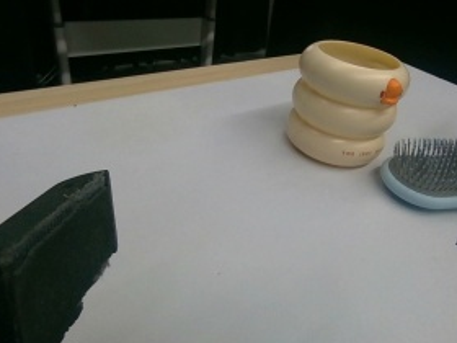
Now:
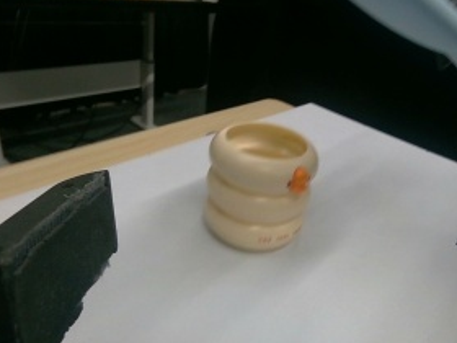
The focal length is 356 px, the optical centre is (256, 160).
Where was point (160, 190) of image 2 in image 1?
[241, 109]
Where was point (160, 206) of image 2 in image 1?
[242, 122]
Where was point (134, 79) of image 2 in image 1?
[195, 36]
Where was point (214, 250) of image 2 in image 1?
[295, 162]
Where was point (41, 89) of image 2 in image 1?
[110, 40]
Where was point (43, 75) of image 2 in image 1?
[112, 27]
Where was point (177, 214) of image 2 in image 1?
[257, 130]
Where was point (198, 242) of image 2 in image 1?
[279, 154]
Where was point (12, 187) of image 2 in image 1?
[105, 96]
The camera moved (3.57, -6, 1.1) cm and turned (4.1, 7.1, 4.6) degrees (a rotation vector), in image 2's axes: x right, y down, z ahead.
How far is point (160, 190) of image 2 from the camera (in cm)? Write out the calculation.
In image 1: (241, 109)
Lens distortion: small
Without the rotation = (241, 109) rotated by (-4.1, -7.1, -4.6) degrees = (194, 137)
Shift in y = 137 − 190 = -53 px
Pixels from centre = 137 − 160 = -23 px
Depth = (focal length × move down − pixels from centre × move ahead) / shift = (356 × (-6) − (-23) × 1.1) / (-53) = (-2136 − (-25.3)) / (-53) = -2110.7 / (-53) = 39.8 cm
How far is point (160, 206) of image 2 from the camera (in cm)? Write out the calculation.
In image 1: (242, 122)
Lens distortion: small
Without the rotation = (242, 122) rotated by (-4.1, -7.1, -4.6) degrees = (196, 150)
Shift in y = 150 − 206 = -56 px
Pixels from centre = 150 − 160 = -10 px
Depth = (focal length × move down − pixels from centre × move ahead) / shift = (356 × (-6) − (-10) × 1.1) / (-56) = (-2136 − (-11)) / (-56) = -2125 / (-56) = 37.9 cm
